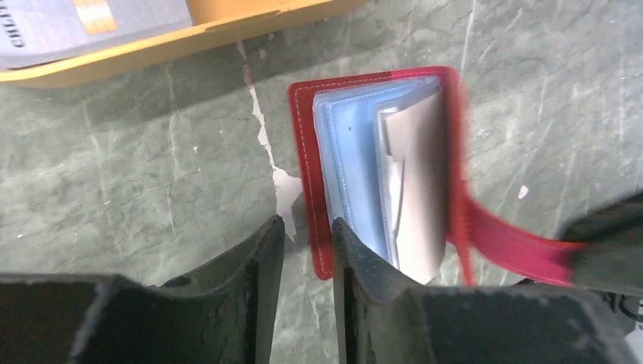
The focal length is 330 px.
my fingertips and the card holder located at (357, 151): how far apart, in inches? 1.6 inches.
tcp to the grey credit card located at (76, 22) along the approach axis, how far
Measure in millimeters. 16 millimeters.
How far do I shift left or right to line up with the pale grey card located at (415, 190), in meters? Right: 0.054 meters.
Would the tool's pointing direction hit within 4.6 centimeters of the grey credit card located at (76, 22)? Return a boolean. False
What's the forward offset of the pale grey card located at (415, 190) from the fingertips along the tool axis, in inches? 0.9 inches.
